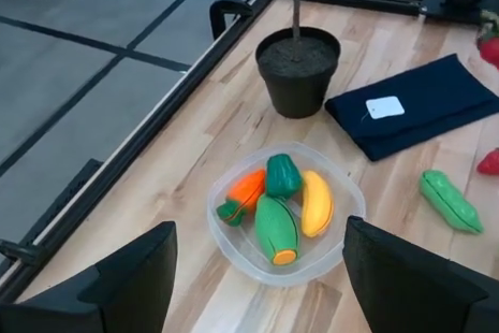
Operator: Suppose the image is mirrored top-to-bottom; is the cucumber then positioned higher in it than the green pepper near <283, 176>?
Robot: yes
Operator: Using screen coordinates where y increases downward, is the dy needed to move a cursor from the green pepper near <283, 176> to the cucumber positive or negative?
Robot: positive
